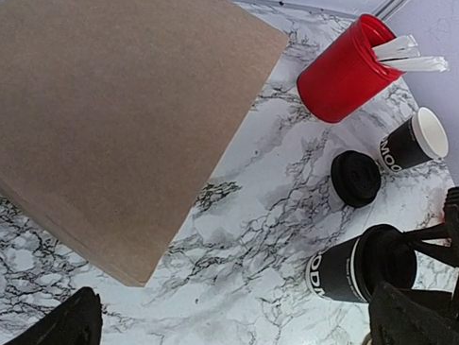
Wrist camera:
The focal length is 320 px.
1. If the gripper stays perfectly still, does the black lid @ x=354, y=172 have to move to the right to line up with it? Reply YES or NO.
NO
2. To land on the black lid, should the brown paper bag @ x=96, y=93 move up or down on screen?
down
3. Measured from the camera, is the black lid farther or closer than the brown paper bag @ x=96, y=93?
farther
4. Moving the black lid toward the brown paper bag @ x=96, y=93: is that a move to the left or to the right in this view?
left
